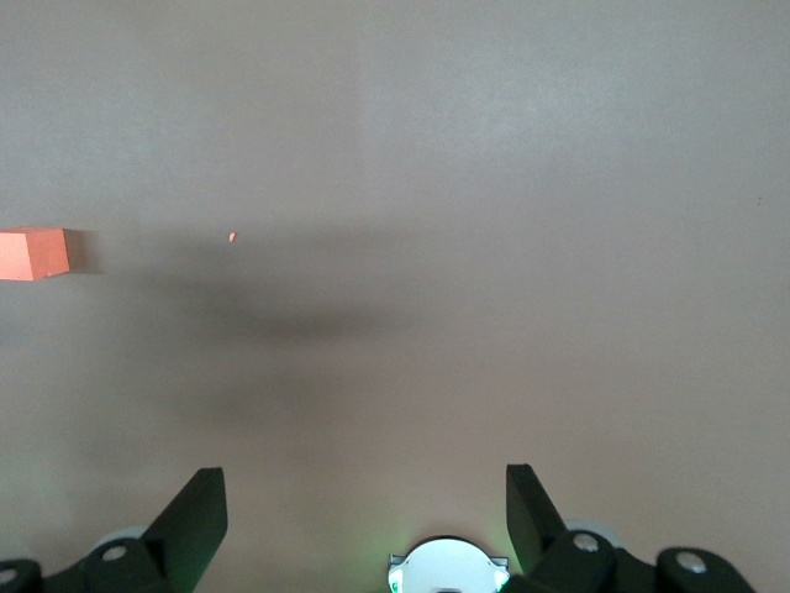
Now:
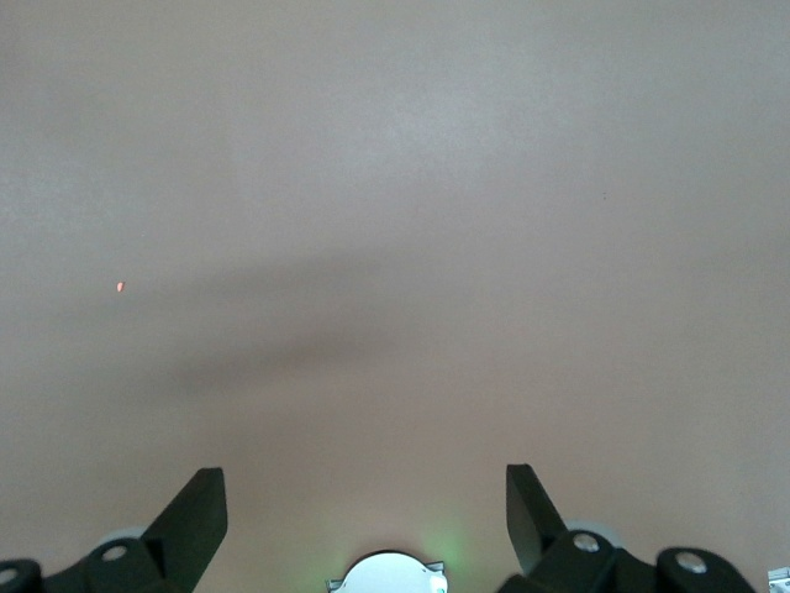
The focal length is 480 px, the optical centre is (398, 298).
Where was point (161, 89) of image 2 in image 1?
[298, 40]
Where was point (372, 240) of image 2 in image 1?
[490, 221]
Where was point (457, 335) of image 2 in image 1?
[563, 332]
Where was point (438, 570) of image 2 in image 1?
[502, 565]
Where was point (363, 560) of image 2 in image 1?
[426, 543]
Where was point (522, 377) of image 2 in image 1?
[625, 386]
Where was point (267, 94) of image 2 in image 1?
[405, 55]
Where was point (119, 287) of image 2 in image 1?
[231, 237]
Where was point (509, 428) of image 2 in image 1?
[600, 435]
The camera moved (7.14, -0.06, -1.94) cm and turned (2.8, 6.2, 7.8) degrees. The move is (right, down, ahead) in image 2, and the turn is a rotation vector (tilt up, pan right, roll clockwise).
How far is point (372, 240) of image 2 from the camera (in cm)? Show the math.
Same point in image 1: (490, 221)
Lens distortion: small
Corrected for the turn = (490, 221) rotated by (-2.8, -6.2, -7.8) degrees = (427, 238)
Parallax in x = 427 - 372 = 55 px
Pixels from centre = 427 - 398 = 29 px
Depth = (focal length × move right - pixels from centre × move ahead) / parallax = (480 × 7.14 - 29 × (-1.94)) / 55 = (3427.2 - (-56.26)) / 55 = 3483.46 / 55 = 63.3 cm
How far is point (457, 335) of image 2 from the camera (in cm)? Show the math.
Same point in image 1: (563, 332)
Lens distortion: small
Corrected for the turn = (563, 332) rotated by (-2.8, -6.2, -7.8) degrees = (512, 336)
Parallax in x = 512 - 457 = 55 px
Pixels from centre = 512 - 398 = 114 px
Depth = (focal length × move right - pixels from centre × move ahead) / parallax = (480 × 7.14 - 114 × (-1.94)) / 55 = (3427.2 - (-221.16)) / 55 = 3648.36 / 55 = 66.3 cm
